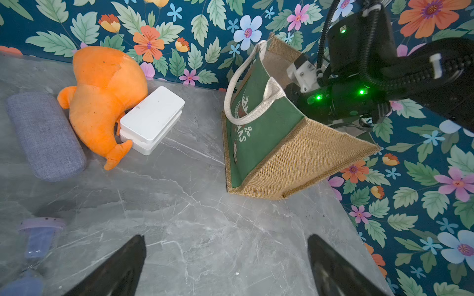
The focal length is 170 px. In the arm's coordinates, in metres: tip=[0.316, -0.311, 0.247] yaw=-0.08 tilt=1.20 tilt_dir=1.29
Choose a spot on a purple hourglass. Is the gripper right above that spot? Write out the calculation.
Purple hourglass: at (38, 236)
Going straight down, the gripper lands at: (160, 274)
Offset right in the picture ~ -0.157 m
Offset up in the picture ~ 0.029 m
Picture right, in the arm's axes = (cos(yaw), sin(yaw)) = (cos(-0.08), sin(-0.08)) = (0.997, -0.080)
Picture up, in the arm's axes = (-sin(yaw), cos(yaw)) = (0.080, 0.997)
Move = offset right * picture right + offset up * picture up = -0.157 * (0.997, -0.080) + 0.029 * (0.080, 0.997) = (-0.154, 0.041) m
New position = tip + move = (0.316, -0.311) + (-0.154, 0.041) = (0.162, -0.270) m
Length of the move = sqrt((-0.154)**2 + 0.041**2) = 0.159 m
Lined up (within 0.02 m)? 0.159 >= 0.02, so no
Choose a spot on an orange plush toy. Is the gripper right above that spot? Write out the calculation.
Orange plush toy: at (102, 97)
Going straight down, the gripper lands at: (160, 274)
Offset right in the picture ~ -0.167 m
Offset up in the picture ~ 0.225 m
Picture right, in the arm's axes = (cos(yaw), sin(yaw)) = (cos(-0.08), sin(-0.08)) = (0.997, -0.080)
Picture up, in the arm's axes = (-sin(yaw), cos(yaw)) = (0.080, 0.997)
Move = offset right * picture right + offset up * picture up = -0.167 * (0.997, -0.080) + 0.225 * (0.080, 0.997) = (-0.148, 0.238) m
New position = tip + move = (0.316, -0.311) + (-0.148, 0.238) = (0.168, -0.073) m
Length of the move = sqrt((-0.148)**2 + 0.238**2) = 0.280 m
Lined up (within 0.02 m)? 0.280 >= 0.02, so no
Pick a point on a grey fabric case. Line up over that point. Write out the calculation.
Grey fabric case: at (43, 132)
Going straight down, the gripper lands at: (160, 274)
Offset right in the picture ~ -0.215 m
Offset up in the picture ~ 0.151 m
Picture right, in the arm's axes = (cos(yaw), sin(yaw)) = (cos(-0.08), sin(-0.08)) = (0.997, -0.080)
Picture up, in the arm's axes = (-sin(yaw), cos(yaw)) = (0.080, 0.997)
Move = offset right * picture right + offset up * picture up = -0.215 * (0.997, -0.080) + 0.151 * (0.080, 0.997) = (-0.202, 0.168) m
New position = tip + move = (0.316, -0.311) + (-0.202, 0.168) = (0.114, -0.143) m
Length of the move = sqrt((-0.202)**2 + 0.168**2) = 0.263 m
Lined up already (within 0.02 m)? 0.263 >= 0.02, so no
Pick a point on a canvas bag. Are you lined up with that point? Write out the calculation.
Canvas bag: at (295, 159)
Going straight down, the gripper lands at: (160, 274)
Offset right in the picture ~ 0.164 m
Offset up in the picture ~ 0.151 m
Picture right, in the arm's axes = (cos(yaw), sin(yaw)) = (cos(-0.08), sin(-0.08)) = (0.997, -0.080)
Picture up, in the arm's axes = (-sin(yaw), cos(yaw)) = (0.080, 0.997)
Move = offset right * picture right + offset up * picture up = 0.164 * (0.997, -0.080) + 0.151 * (0.080, 0.997) = (0.176, 0.137) m
New position = tip + move = (0.316, -0.311) + (0.176, 0.137) = (0.492, -0.174) m
Length of the move = sqrt(0.176**2 + 0.137**2) = 0.223 m
Lined up (within 0.02 m)? 0.223 >= 0.02, so no
